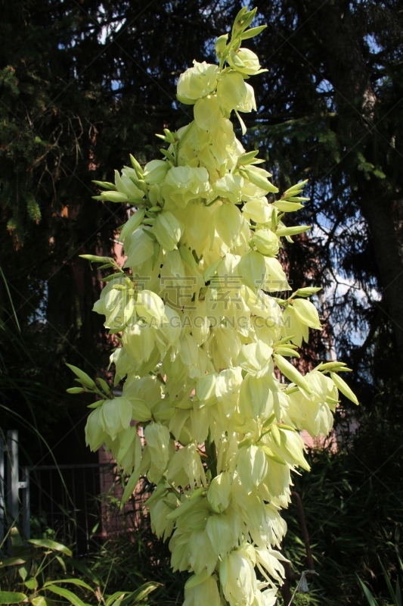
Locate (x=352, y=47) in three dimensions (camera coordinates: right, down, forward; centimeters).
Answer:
(96, -161, 322)

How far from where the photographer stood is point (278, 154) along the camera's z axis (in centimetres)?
270

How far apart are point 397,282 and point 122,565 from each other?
2143 millimetres

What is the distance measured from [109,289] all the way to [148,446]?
0.29m

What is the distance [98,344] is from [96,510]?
140cm

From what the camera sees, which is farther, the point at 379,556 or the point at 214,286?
the point at 379,556

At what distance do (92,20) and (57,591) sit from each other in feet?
9.31

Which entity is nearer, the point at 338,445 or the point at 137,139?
the point at 137,139

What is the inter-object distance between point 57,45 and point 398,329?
2.50 m

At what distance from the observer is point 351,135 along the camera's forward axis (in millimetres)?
2807

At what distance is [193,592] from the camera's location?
0.89 m

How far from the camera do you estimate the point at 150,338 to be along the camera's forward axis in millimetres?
810

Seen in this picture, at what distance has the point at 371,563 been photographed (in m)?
2.62

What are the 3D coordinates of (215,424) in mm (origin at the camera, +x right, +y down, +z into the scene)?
(25, 215, 900)

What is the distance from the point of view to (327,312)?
405 cm

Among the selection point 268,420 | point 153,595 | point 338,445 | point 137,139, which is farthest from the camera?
point 338,445

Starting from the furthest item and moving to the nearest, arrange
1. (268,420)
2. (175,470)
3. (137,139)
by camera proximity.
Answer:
(137,139), (175,470), (268,420)

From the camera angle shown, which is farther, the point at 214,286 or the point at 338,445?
the point at 338,445

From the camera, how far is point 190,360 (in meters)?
0.87

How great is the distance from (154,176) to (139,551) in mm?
2180

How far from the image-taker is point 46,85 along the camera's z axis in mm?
2609

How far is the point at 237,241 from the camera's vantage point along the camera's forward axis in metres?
0.90

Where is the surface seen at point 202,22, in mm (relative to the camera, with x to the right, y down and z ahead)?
(5, -1896, 3445)
